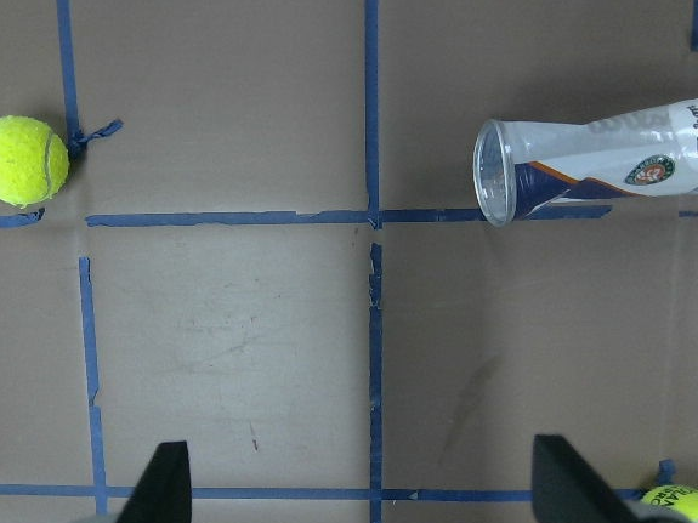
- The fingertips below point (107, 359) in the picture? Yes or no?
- Yes
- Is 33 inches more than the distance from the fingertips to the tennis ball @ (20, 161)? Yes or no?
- Yes
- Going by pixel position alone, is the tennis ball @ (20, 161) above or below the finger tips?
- Above
